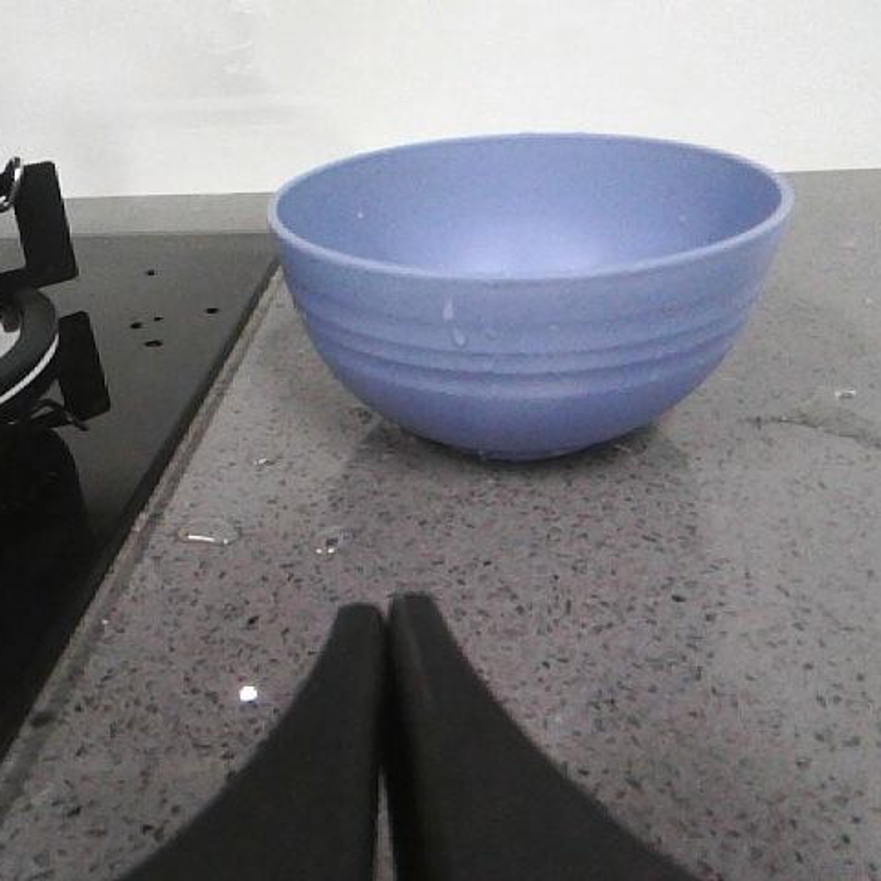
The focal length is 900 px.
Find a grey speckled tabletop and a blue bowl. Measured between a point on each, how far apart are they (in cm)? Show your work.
Grey speckled tabletop: pixel (678, 624), depth ≈ 20.8 cm
Blue bowl: pixel (533, 292), depth ≈ 20.2 cm
Difference in the image plane ≈ 8.3 cm
Depth difference = 20.8 − 20.2 = 0.6 cm
Distance = √(difference in the image plane² + depth difference²) = √(8.3² + 0.6²) = 8.3 cm
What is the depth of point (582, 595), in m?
0.219
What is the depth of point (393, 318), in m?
0.212
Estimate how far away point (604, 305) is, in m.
0.206
